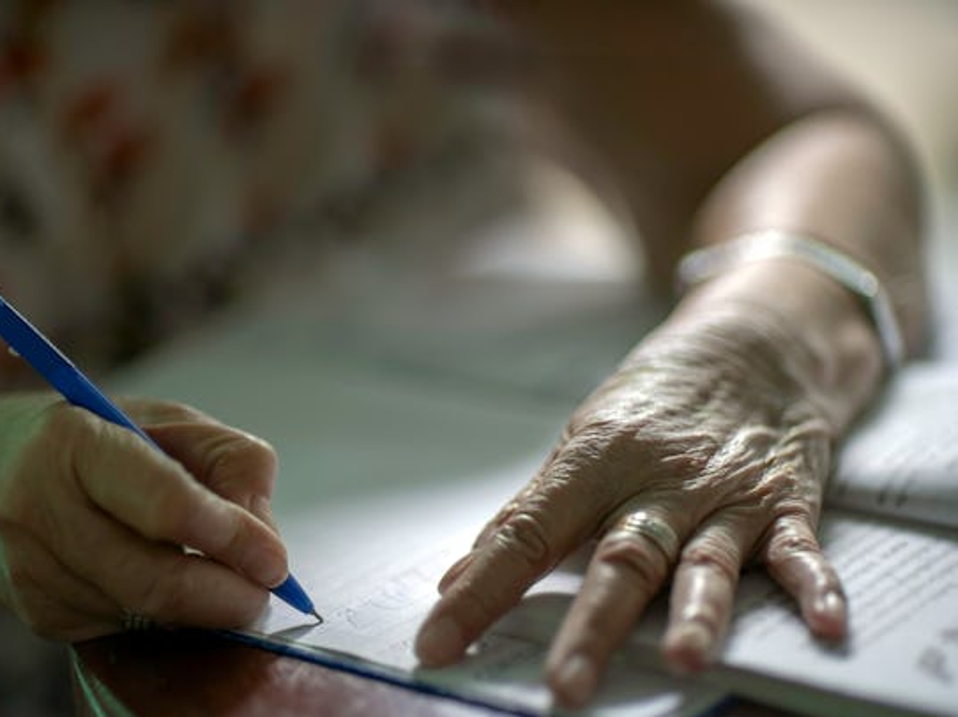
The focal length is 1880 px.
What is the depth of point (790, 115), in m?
0.753
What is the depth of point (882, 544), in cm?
52.3
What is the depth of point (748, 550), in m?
0.506
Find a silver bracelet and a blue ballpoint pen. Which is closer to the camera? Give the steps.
Silver bracelet: at (812, 258), depth ~ 63.8 cm
Blue ballpoint pen: at (76, 387), depth ~ 50.3 cm
Comparison: 50.3 < 63.8
Closer: blue ballpoint pen
